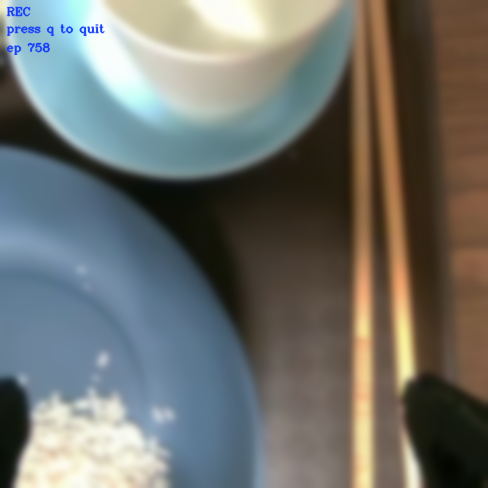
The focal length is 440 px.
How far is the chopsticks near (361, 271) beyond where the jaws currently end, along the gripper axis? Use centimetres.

9.1cm

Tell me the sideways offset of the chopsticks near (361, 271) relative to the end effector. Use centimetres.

Right 6.3cm

